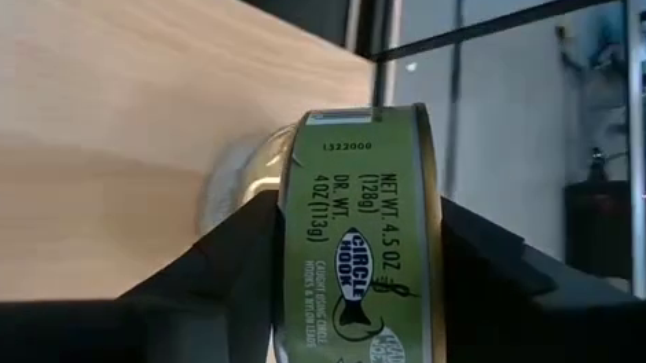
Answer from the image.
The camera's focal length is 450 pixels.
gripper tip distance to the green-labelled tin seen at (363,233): 1.1 inches
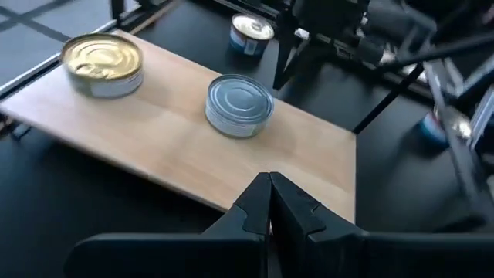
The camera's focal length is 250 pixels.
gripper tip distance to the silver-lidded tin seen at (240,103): 8.6 inches
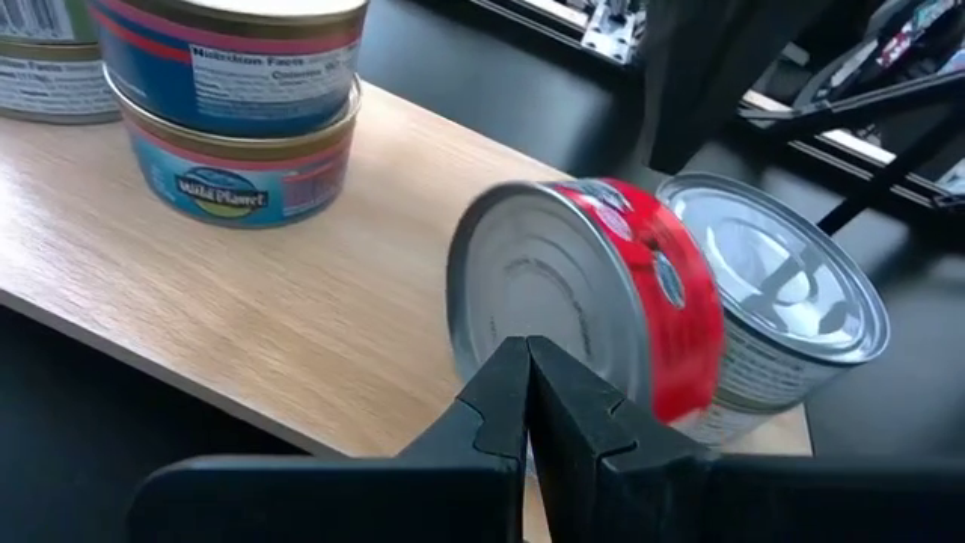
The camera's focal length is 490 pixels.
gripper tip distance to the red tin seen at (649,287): 1.2 inches
